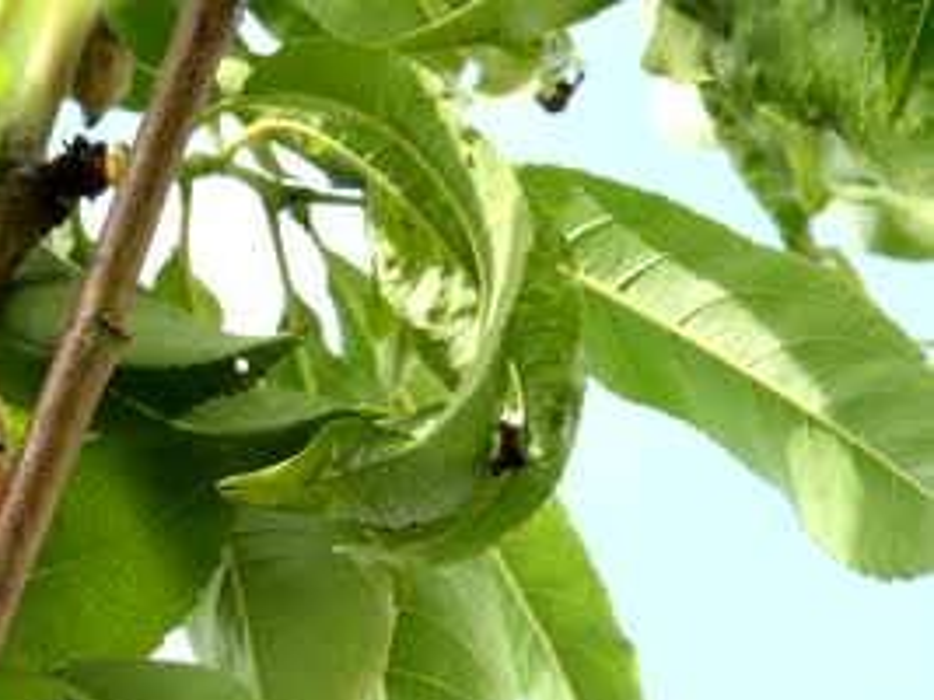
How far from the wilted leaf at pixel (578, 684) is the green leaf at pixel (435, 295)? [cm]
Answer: 10.8
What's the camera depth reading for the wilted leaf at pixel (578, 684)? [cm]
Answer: 68.9
